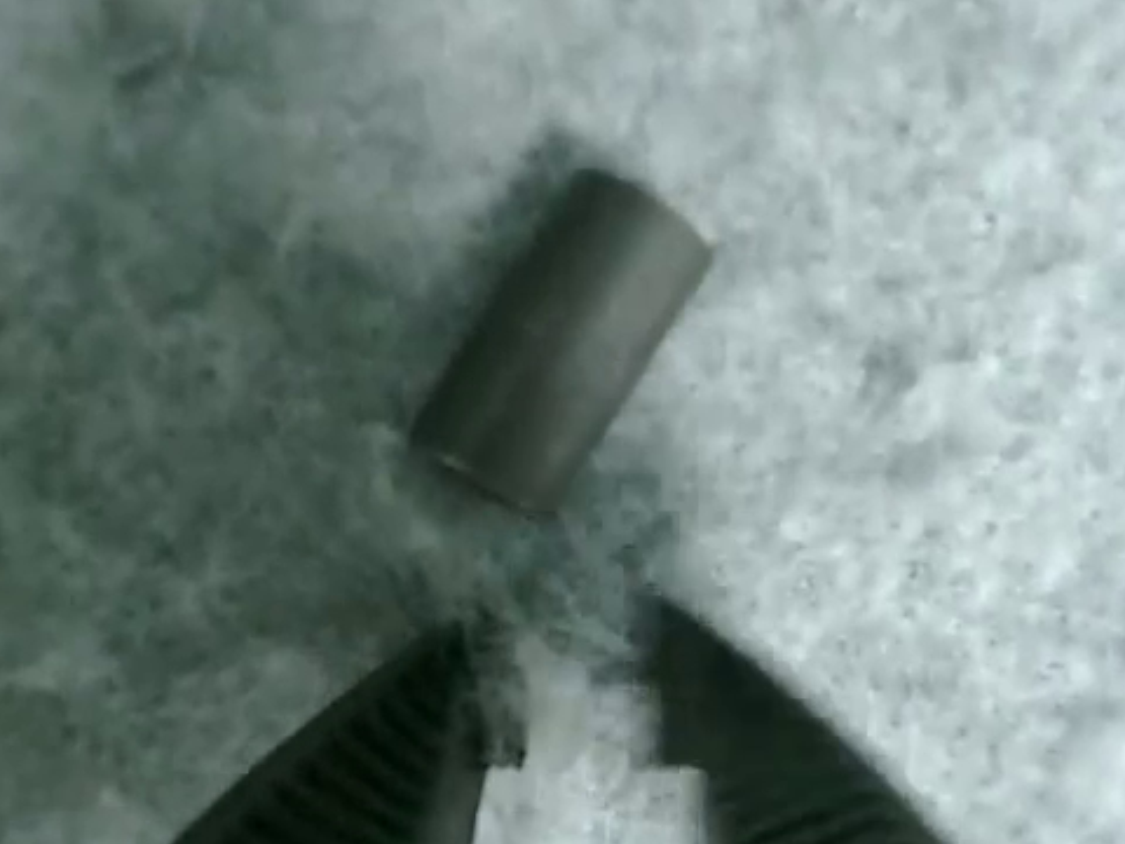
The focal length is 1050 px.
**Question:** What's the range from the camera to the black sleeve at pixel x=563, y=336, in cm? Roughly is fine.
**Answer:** 11 cm

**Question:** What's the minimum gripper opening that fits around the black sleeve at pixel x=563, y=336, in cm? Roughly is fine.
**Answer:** 2 cm

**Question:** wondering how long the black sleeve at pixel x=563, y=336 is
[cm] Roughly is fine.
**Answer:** 4 cm

